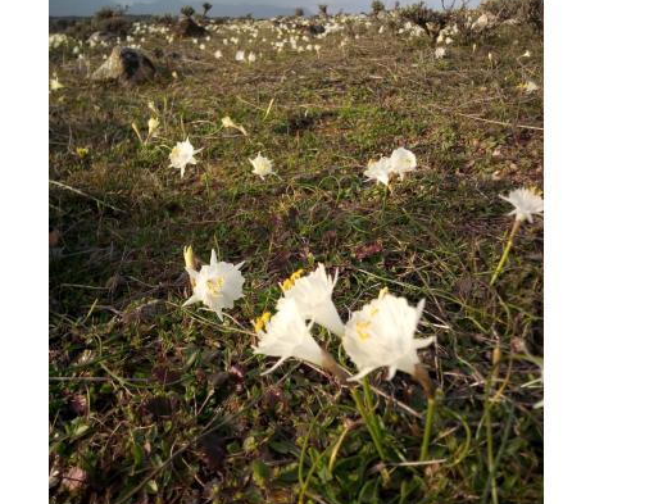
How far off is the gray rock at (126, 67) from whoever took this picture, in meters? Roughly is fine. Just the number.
2.17

